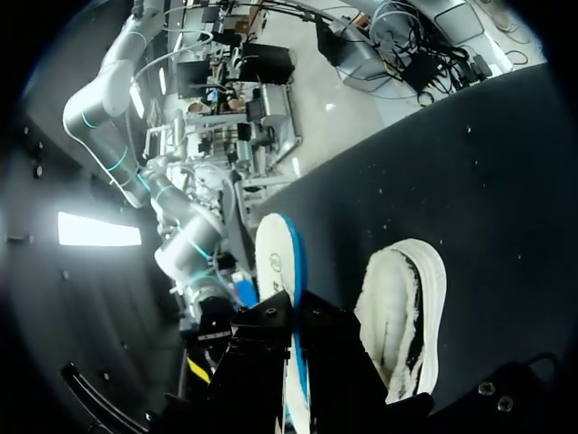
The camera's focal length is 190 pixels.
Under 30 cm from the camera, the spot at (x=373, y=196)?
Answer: Yep.
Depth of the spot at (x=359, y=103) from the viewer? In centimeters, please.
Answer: Around 101.0 cm.
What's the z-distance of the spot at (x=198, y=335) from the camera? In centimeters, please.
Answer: Close to 23.2 cm.
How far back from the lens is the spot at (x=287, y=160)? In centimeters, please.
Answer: I'd say 208.6 cm.
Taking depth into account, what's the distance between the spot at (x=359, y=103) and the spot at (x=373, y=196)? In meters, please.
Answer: About 1.110 m.
